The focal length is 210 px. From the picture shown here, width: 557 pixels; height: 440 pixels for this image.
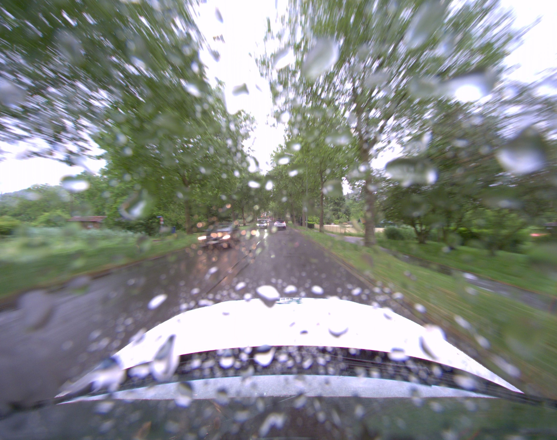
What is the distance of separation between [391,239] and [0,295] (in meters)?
30.0

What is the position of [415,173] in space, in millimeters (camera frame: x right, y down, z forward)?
(11181, -3735, 17442)

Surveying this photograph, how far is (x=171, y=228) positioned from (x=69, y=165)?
2343 cm

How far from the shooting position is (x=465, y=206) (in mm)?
17185

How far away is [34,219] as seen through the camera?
180 ft

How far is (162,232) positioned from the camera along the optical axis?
3245cm

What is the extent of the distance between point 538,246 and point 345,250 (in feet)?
60.0

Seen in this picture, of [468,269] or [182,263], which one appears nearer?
[182,263]

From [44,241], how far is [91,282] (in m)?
21.0

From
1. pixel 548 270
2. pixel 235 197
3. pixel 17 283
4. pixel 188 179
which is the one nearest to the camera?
pixel 17 283

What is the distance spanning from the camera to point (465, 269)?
11.2 metres

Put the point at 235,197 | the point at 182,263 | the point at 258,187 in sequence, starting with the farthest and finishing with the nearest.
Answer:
the point at 235,197 → the point at 258,187 → the point at 182,263

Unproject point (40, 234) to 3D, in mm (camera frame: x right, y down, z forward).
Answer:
(-23823, 1523, 20524)

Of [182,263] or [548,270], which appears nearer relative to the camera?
[182,263]

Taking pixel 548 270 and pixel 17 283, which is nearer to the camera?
pixel 17 283

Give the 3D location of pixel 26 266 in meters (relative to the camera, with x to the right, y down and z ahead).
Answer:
(-6.75, 1.25, 5.49)

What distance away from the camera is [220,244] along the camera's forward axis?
11.9 metres

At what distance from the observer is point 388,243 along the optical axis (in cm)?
2177

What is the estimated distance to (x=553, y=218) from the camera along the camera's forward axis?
39.2 ft

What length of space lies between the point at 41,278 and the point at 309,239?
13.1 metres

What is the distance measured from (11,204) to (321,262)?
246 ft

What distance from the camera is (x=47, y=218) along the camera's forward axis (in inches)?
1154

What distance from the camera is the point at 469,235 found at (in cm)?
2197
